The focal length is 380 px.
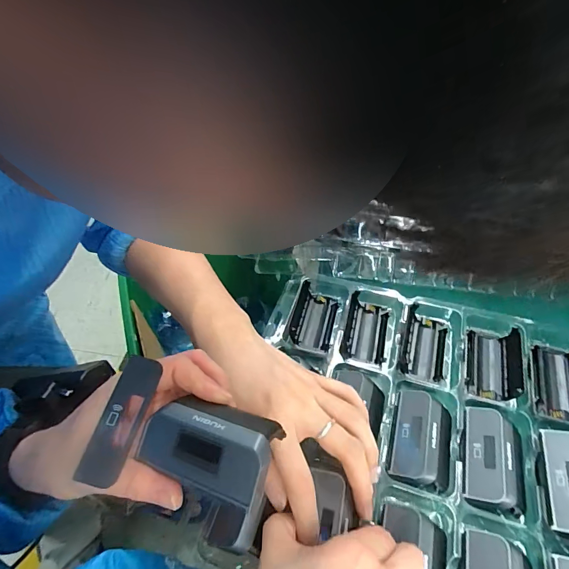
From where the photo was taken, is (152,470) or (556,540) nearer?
(152,470)

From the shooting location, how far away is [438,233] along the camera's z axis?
41.8cm

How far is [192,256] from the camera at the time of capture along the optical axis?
358 millimetres

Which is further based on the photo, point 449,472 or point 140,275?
point 140,275

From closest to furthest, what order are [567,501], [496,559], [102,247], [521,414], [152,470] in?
[152,470] < [496,559] < [567,501] < [521,414] < [102,247]

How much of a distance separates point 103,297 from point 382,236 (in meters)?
1.345

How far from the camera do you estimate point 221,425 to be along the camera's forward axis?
0.203 m

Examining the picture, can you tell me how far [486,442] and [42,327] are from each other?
0.573 meters

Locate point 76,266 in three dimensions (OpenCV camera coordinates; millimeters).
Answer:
(-791, -70, 1432)

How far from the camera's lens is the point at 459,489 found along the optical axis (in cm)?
29.0

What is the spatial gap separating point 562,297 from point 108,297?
4.812ft

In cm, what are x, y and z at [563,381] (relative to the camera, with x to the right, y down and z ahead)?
(26.2, 9.1, 35.3)

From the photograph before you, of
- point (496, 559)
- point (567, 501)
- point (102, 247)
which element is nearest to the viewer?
point (496, 559)

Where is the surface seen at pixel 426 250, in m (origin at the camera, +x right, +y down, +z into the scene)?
(0.159, -0.038, 0.422)

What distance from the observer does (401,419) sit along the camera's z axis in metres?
0.323

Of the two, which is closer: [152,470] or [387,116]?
[152,470]

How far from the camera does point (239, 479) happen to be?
0.613 feet

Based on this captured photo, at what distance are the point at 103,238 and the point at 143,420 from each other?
228 mm

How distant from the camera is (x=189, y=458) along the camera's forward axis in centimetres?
19.8

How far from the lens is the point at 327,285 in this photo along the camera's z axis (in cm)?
44.4

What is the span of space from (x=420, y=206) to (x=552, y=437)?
0.782ft

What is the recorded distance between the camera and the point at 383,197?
1.276ft

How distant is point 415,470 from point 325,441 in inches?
3.29
